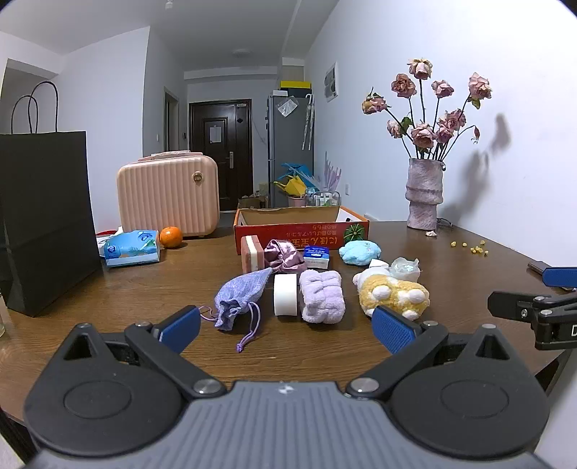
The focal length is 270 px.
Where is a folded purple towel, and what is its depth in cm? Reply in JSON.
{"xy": [322, 296], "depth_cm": 34.3}
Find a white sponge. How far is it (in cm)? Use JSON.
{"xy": [286, 294], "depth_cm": 35.6}
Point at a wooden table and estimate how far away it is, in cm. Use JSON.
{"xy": [451, 260], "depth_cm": 57.7}
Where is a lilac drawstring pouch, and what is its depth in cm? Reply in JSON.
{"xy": [240, 298], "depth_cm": 34.3}
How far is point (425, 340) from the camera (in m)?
0.080
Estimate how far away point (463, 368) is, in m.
0.058
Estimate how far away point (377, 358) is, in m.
0.286
